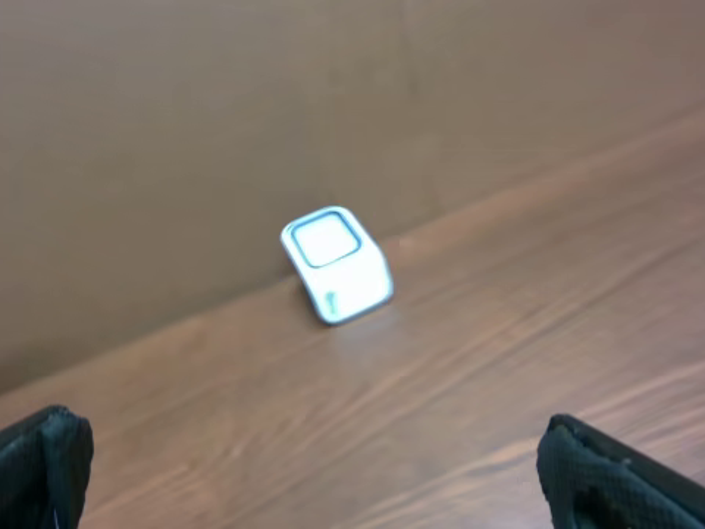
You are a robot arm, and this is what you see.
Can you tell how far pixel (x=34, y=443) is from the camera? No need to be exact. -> About 8 cm.
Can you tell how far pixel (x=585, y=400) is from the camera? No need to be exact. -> About 39 cm.
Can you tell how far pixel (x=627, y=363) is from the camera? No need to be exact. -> About 41 cm.
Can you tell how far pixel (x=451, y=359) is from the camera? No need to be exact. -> About 47 cm.
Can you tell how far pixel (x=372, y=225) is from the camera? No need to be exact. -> About 69 cm.
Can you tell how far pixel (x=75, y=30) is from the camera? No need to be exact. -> About 49 cm.
